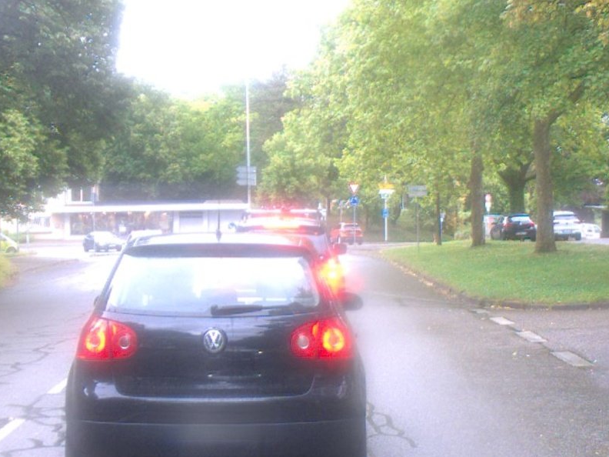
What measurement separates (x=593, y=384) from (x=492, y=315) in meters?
9.54

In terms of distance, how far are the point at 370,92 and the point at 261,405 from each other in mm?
35335

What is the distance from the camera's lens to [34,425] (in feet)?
32.3

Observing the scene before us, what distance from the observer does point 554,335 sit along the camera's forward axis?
1755 cm

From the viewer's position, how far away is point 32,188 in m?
59.6

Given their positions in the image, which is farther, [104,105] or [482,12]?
[104,105]

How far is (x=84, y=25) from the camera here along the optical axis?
3112 centimetres

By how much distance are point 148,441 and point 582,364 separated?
28.2 feet

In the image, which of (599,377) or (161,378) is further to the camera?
(599,377)

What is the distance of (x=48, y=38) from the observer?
29297 millimetres

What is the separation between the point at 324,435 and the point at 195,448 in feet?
2.22

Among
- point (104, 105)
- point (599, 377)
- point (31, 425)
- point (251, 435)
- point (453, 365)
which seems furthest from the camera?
point (104, 105)

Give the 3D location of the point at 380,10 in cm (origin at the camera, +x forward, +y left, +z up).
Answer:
(3737, -228, 626)

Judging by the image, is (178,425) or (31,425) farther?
(31,425)

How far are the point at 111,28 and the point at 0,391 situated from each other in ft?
71.1

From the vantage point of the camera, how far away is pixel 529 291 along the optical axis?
25.0m

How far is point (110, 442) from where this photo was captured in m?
6.60

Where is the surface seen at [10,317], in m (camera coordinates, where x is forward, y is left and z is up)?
(23.02, 5.45, -1.56)

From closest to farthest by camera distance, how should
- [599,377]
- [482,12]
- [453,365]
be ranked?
1. [599,377]
2. [453,365]
3. [482,12]

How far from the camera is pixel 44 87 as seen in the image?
35.2m

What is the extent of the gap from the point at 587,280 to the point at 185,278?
66.2ft

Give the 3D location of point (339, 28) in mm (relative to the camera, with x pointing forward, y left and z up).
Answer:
(42298, -1201, 6512)

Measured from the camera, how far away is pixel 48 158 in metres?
59.8
